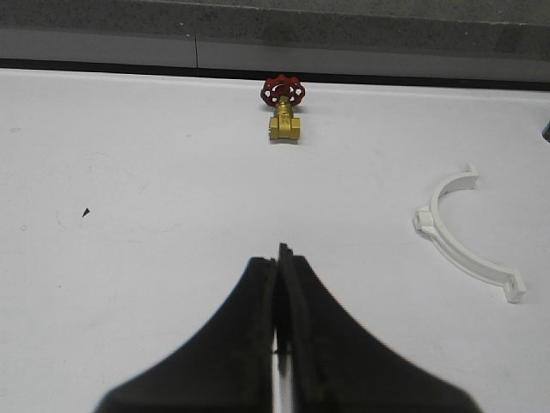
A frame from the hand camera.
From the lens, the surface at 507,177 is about 0.463 meters away.
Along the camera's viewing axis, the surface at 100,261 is 0.355 meters out.
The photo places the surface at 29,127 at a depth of 0.458 meters.
